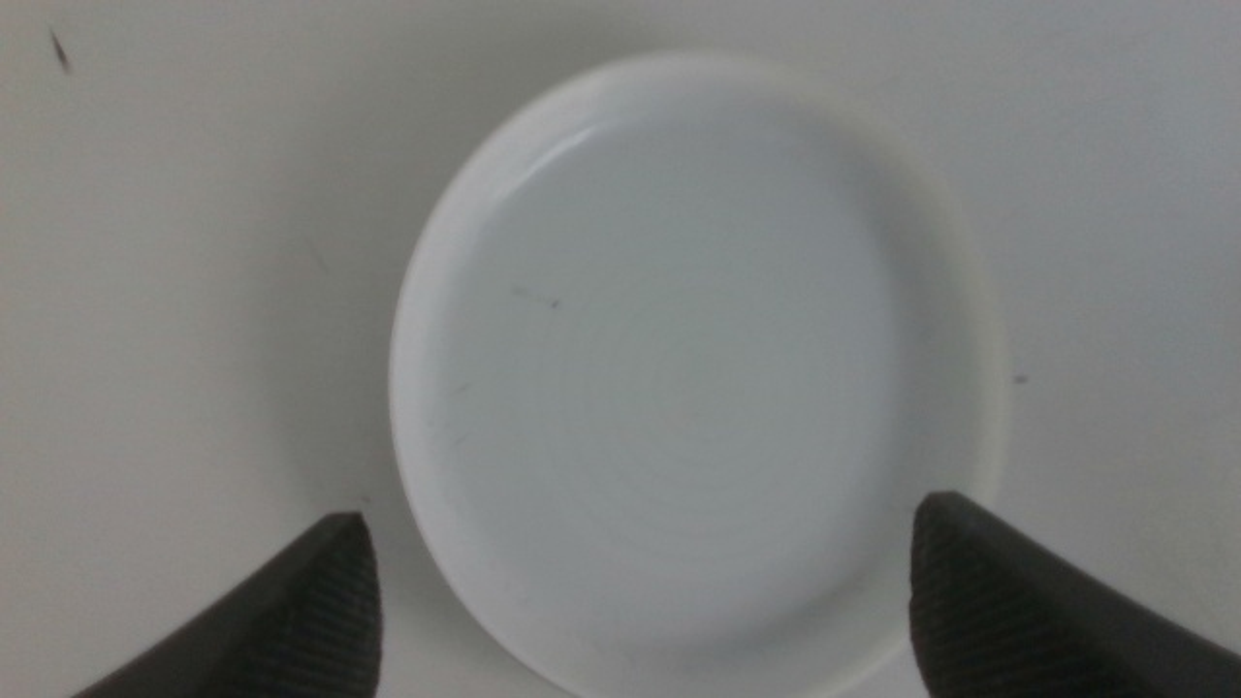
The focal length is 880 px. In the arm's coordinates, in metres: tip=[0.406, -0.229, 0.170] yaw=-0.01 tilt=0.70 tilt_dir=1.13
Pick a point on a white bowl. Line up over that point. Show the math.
White bowl: pixel (700, 375)
Spot straight below the gripper: (499, 572)
Error right in the image ≈ 0.060 m
Error up in the image ≈ 0.055 m
Image right, in the arm's axes = (cos(yaw), sin(yaw)) = (cos(-0.01), sin(-0.01)) = (1.000, -0.010)
Image up, in the arm's axes = (-sin(yaw), cos(yaw)) = (0.010, 1.000)
Move = error right · image right + error up · image up = 0.060 · (1.000, -0.010) + 0.055 · (0.010, 1.000) = (0.061, 0.054) m
New position = tip + move = (0.406, -0.229) + (0.061, 0.054) = (0.467, -0.175) m
Distance to move = √(0.061² + 0.054²) = 0.081 m
Lined up before the move (within 0.02 m)? 0.081 ≥ 0.02, so no
